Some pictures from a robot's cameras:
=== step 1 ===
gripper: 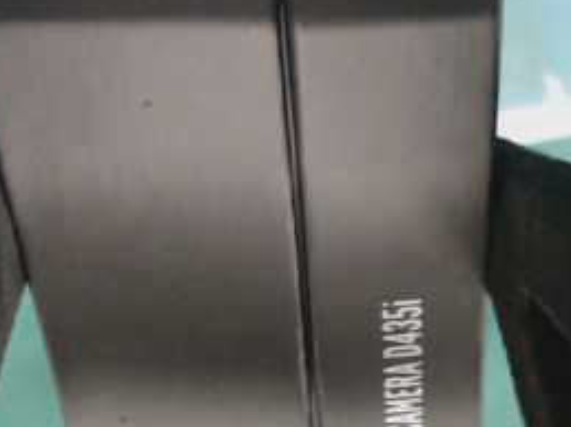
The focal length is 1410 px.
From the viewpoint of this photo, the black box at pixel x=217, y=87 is 0.133 m away.
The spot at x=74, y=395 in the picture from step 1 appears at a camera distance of 0.163 m.
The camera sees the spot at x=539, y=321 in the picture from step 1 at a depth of 0.144 m.
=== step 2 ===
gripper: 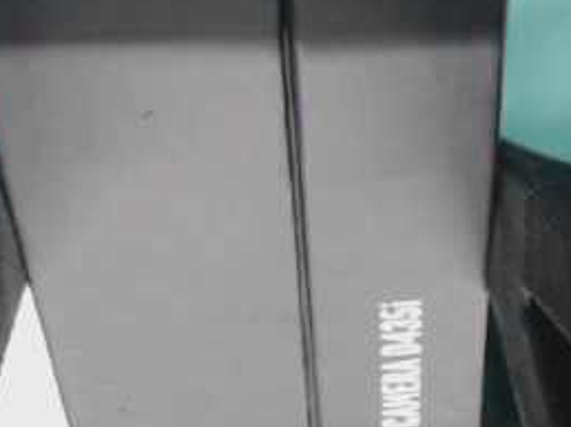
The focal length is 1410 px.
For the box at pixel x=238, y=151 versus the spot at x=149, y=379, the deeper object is the spot at x=149, y=379.
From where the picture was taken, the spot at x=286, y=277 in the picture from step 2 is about 0.151 m away.
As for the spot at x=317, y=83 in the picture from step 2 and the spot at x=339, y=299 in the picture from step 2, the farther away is the spot at x=339, y=299 in the picture from step 2.
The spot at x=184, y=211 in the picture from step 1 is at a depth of 0.144 m.
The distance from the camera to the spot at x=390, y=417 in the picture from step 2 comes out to 0.167 m.
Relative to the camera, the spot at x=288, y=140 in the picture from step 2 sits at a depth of 0.137 m.
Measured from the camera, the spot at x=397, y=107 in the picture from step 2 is 0.134 m away.
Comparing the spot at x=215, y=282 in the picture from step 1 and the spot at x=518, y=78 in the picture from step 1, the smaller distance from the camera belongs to the spot at x=215, y=282 in the picture from step 1.
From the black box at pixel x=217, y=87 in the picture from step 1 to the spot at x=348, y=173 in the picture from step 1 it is 0.017 m.
